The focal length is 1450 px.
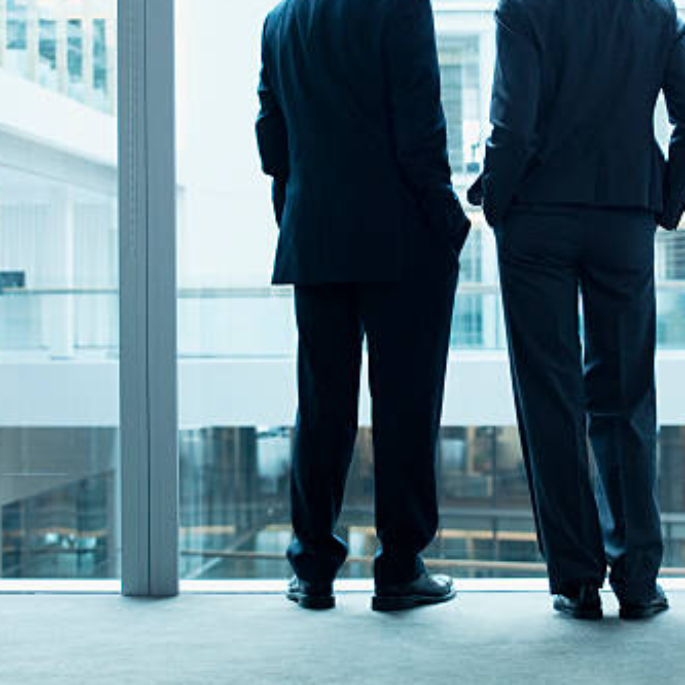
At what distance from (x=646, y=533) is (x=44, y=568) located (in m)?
1.44

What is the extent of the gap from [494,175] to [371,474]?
855mm

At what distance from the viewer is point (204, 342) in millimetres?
3447

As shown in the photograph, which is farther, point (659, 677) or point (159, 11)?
point (159, 11)

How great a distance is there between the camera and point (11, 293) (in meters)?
3.47

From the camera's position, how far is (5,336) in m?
3.47

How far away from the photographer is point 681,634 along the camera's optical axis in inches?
114

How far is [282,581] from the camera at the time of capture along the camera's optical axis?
11.5 feet

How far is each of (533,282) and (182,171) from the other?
915mm

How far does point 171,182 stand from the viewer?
11.1 ft

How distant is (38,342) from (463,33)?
1.26 metres

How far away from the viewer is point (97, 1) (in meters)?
3.44

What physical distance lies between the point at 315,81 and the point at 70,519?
4.00 feet

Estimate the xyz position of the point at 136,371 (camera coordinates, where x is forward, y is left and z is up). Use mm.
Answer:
(3391, 484, -68)

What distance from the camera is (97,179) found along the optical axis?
3415 millimetres

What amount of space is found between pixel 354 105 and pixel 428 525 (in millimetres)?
911

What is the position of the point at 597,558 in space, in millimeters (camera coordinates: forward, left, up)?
(3062, -533, -452)

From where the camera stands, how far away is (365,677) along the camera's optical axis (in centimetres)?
253

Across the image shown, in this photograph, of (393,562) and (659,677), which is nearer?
(659,677)

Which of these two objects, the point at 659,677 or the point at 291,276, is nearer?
the point at 659,677

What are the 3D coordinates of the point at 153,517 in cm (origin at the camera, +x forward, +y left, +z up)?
(339, 44, -41)
